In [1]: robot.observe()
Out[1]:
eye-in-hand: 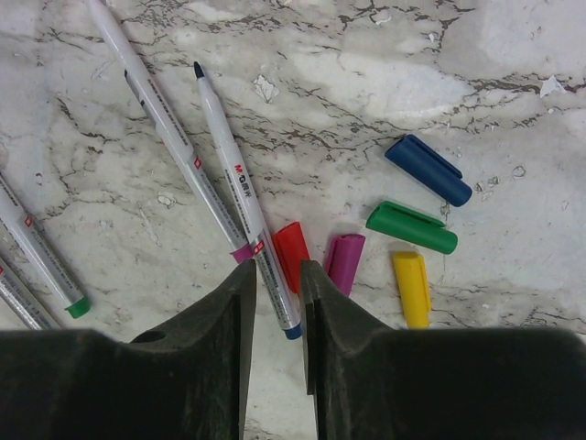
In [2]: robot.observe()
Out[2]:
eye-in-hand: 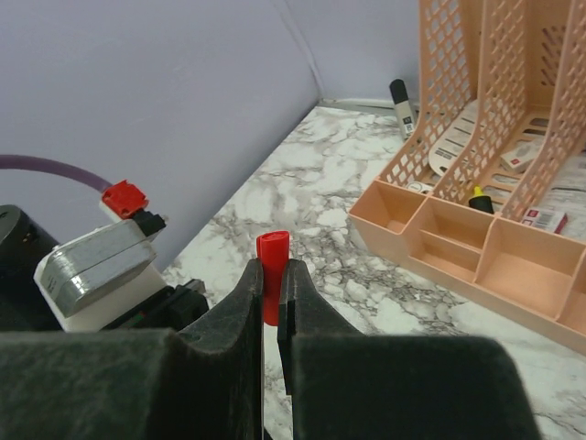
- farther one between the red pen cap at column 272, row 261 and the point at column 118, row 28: the point at column 118, row 28
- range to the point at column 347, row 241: 0.56 m
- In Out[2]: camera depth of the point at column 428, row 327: 0.42 m
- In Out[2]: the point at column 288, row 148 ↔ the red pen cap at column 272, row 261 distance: 0.68 m
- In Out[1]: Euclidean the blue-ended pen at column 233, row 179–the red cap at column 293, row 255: 0.04 m
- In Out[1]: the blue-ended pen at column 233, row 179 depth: 0.16 m
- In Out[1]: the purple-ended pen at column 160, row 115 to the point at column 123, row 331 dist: 0.12 m
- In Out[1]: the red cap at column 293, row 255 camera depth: 0.17 m
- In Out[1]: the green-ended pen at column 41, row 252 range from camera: 0.17 m
